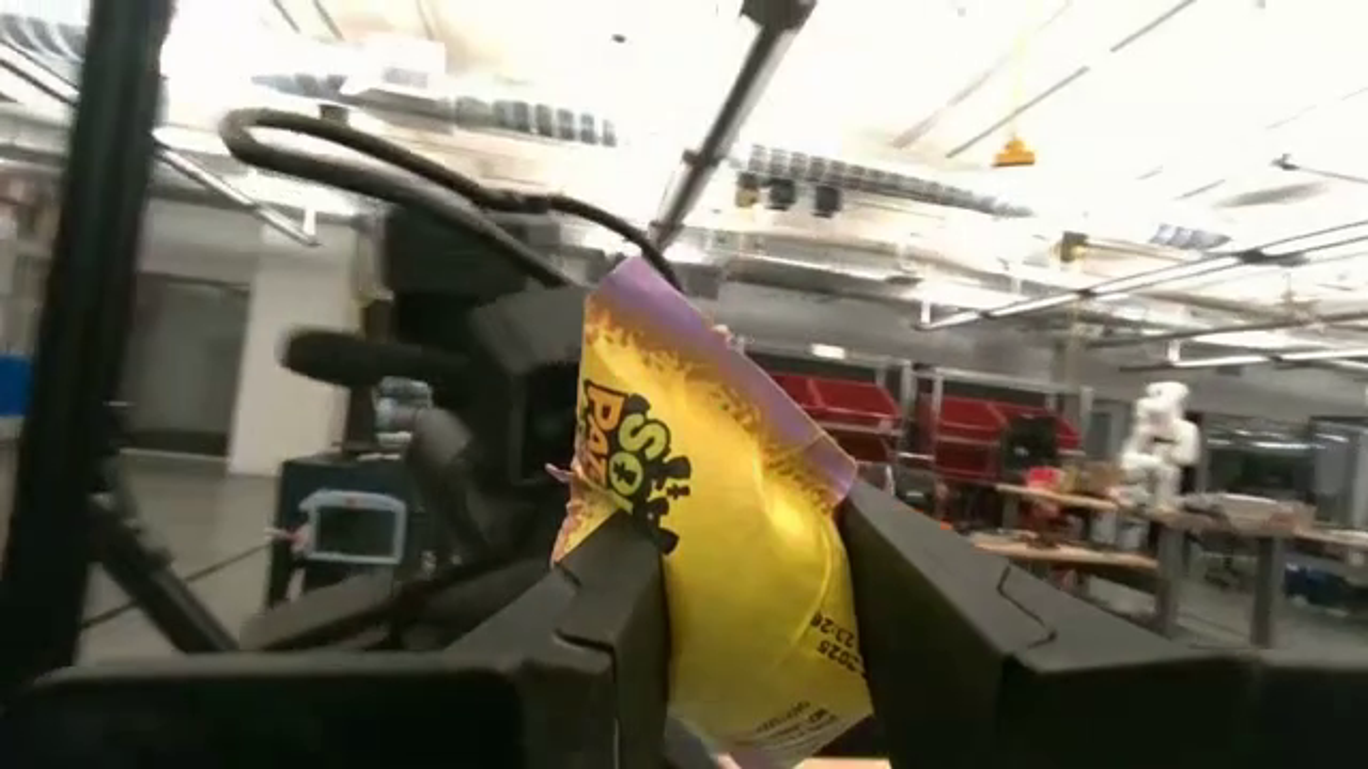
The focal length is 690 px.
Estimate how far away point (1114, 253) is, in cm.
473.3
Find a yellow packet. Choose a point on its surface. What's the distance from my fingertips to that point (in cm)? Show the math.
Where the fingertips would meet: pixel (755, 504), depth ≈ 10.9 cm
Yellow packet: pixel (706, 458), depth ≈ 8.9 cm
Forward = object depth - fingertip depth = 8.9 - 10.9 = -2.0 cm
Right of the fingertips ≈ -0.8 cm
Down from the fingertips ≈ -0.9 cm
Distance = √(forward² + right² + down²) = √((-2.0)² + (-0.8)² + (-0.9)²) = 2.3 cm
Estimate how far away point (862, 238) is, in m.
4.740
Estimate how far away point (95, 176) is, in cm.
42.1
